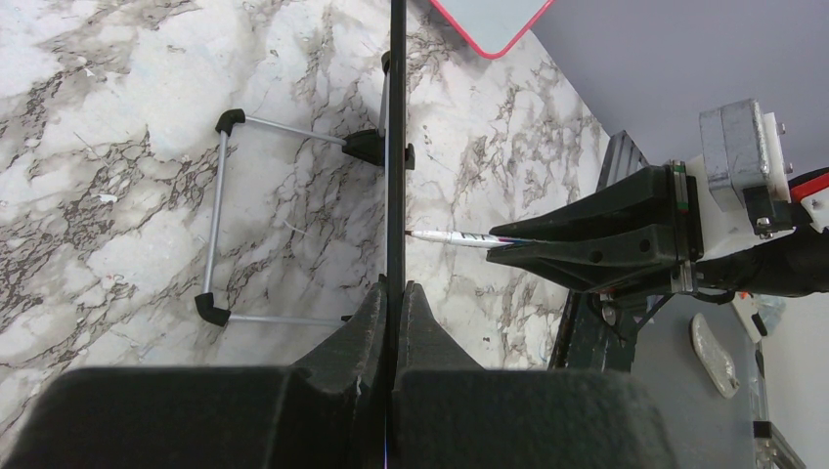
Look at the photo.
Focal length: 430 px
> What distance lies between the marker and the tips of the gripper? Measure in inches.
About 6 inches.
